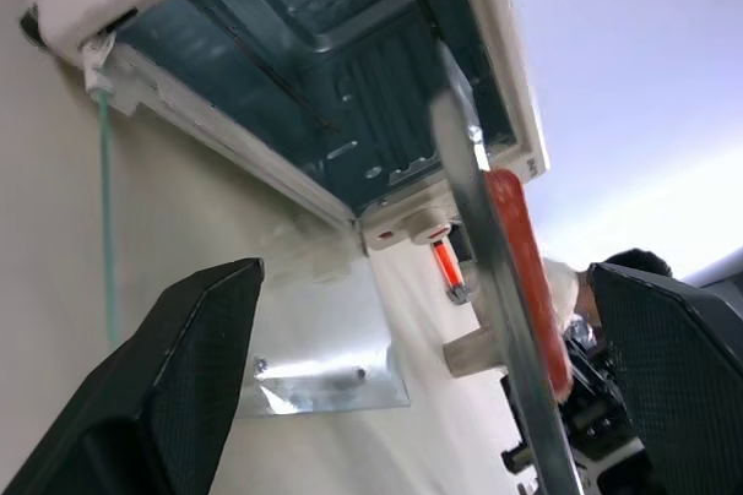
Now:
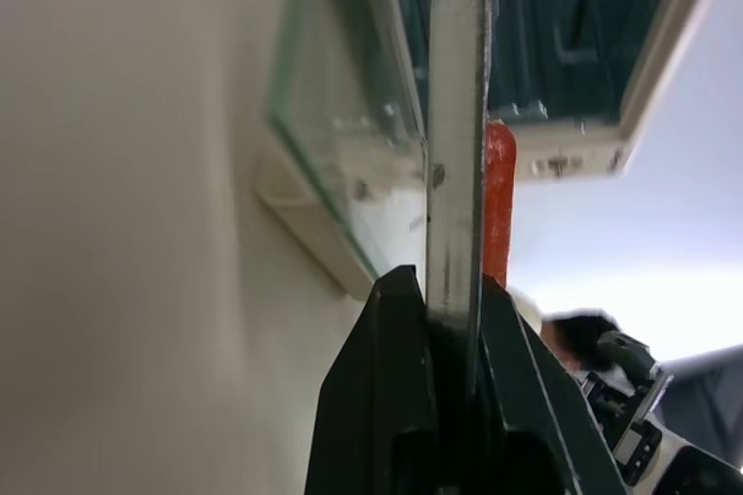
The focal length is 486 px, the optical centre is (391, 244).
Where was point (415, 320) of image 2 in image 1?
on the gripper
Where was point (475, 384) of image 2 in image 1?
on the gripper
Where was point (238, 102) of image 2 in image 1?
hidden
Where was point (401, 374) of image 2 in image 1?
on the gripper
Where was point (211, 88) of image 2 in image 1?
hidden
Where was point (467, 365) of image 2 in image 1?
on the gripper
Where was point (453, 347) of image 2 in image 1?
on the gripper
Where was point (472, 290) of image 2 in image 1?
on the gripper
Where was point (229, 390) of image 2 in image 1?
out of view
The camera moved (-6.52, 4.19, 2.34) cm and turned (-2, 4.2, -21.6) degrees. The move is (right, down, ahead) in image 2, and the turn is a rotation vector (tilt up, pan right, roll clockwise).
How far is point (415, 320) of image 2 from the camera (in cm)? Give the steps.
Match in image 1: it moves with the camera, so can't triangulate
Depth by eye ≈ 7.0 cm
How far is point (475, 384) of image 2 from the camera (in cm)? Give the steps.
Match in image 1: it moves with the camera, so can't triangulate
Depth by eye ≈ 6.4 cm
